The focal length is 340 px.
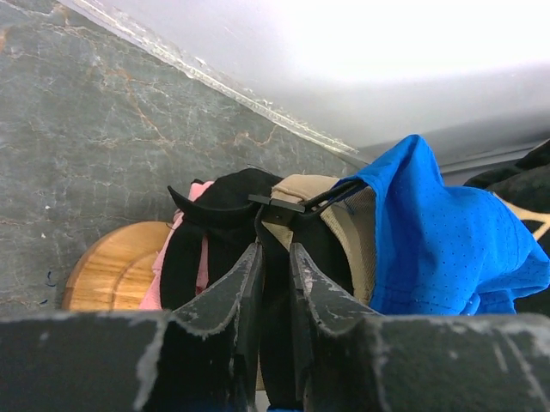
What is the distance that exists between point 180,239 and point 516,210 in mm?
534

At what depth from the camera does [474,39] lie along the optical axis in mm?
362

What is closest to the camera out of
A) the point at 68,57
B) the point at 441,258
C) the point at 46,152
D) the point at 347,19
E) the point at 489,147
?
the point at 441,258

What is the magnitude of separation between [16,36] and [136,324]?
35.8 centimetres

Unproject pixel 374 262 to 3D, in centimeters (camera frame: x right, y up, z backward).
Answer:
(4.4, -2.7, -15.8)

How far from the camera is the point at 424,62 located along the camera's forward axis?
401 millimetres

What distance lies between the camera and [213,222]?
159 millimetres

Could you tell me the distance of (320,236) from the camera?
16.1 centimetres

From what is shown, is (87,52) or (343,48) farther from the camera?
(343,48)

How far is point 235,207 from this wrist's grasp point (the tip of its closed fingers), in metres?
0.04

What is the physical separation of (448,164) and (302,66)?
20.30 inches

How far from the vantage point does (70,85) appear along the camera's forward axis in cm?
30.6

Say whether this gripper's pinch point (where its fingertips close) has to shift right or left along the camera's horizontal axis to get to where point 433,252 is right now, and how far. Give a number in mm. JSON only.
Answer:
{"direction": "right", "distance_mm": 64}

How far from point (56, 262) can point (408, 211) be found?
0.28 metres

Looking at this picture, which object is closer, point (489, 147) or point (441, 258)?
point (441, 258)

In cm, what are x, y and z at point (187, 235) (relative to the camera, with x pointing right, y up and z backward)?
(-4.4, -1.4, -16.0)

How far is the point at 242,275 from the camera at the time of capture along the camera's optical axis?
0.10 meters

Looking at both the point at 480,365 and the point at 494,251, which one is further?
the point at 494,251

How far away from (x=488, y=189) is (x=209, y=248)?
22.75 inches

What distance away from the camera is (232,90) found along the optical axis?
449mm

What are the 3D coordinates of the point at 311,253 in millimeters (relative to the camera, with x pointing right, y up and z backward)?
(14, -22, -156)

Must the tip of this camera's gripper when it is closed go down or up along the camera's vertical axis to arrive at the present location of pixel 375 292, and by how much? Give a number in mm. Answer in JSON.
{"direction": "down", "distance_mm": 20}

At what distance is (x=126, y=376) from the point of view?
3.0 cm

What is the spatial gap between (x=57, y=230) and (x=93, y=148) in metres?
0.08

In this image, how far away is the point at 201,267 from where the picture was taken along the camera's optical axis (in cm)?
15.2

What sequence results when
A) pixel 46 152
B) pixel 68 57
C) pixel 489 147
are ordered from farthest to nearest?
pixel 489 147 → pixel 68 57 → pixel 46 152

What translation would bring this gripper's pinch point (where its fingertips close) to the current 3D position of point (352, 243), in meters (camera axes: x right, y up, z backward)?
(0.037, 0.001, -0.013)
